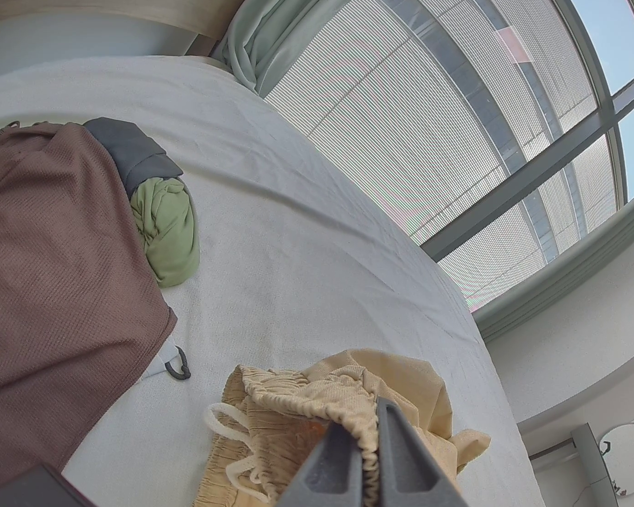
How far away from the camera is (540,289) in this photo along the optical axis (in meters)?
1.268

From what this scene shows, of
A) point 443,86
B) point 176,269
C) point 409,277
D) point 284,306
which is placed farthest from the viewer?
point 443,86

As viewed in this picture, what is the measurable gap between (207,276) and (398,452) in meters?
0.284

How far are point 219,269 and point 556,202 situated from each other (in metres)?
1.881

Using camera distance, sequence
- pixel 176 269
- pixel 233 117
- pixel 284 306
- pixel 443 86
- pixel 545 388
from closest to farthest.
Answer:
pixel 176 269
pixel 284 306
pixel 233 117
pixel 443 86
pixel 545 388

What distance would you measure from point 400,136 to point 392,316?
99.5 centimetres

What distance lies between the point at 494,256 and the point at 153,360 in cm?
179.8

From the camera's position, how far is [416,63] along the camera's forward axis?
0.897 m

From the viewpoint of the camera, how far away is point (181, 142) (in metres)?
0.393

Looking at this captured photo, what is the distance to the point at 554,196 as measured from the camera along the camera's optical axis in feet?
3.403

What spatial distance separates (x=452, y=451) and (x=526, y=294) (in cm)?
178.0

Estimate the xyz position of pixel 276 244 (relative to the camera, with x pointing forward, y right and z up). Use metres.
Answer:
(0.412, -0.071, 0.017)

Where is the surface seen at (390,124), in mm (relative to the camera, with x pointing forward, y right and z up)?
(1085, 349, 662)

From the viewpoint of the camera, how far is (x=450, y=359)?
0.591 m

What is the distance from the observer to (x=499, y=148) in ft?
3.436

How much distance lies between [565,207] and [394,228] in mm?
1300

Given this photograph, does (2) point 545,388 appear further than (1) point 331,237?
Yes

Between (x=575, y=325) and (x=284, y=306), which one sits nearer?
(x=284, y=306)

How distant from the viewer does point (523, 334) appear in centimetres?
141.2

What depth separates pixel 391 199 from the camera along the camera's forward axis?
4.334 ft

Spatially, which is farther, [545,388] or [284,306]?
[545,388]

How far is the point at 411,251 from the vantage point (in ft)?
3.465

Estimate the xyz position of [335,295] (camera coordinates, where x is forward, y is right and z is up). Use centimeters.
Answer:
(43.1, 3.2, -7.7)
